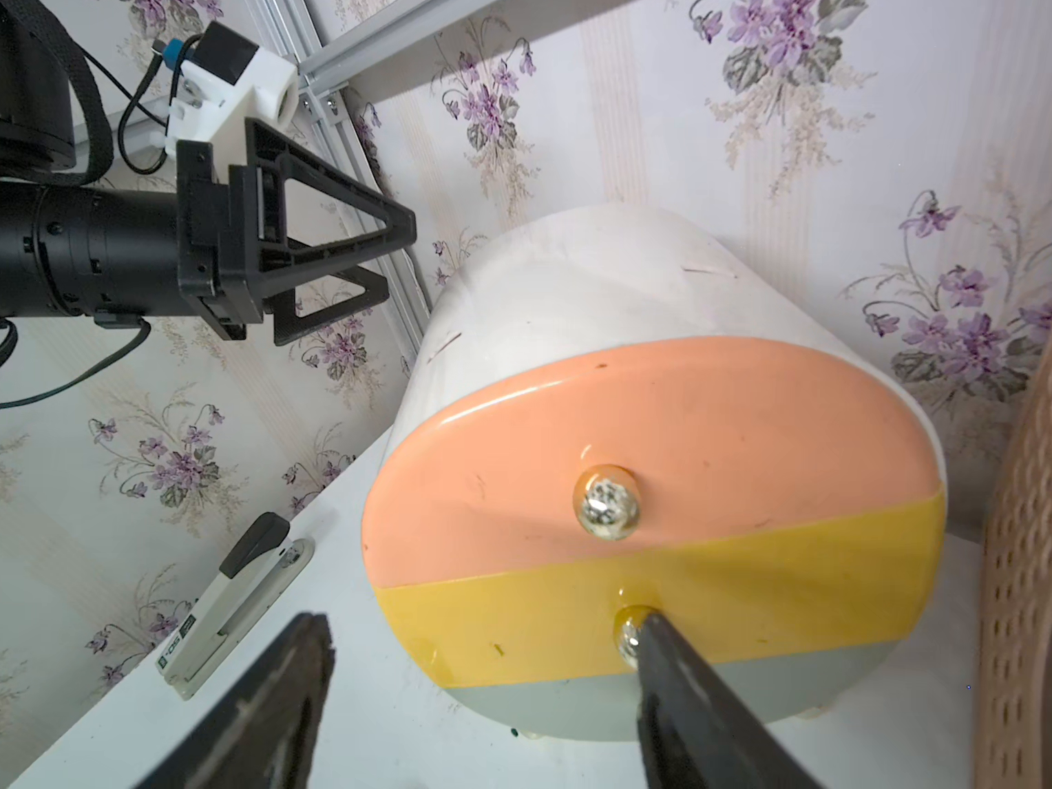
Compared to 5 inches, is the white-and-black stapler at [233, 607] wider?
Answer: No
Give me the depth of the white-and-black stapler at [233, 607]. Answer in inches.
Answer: Approx. 16.9 inches
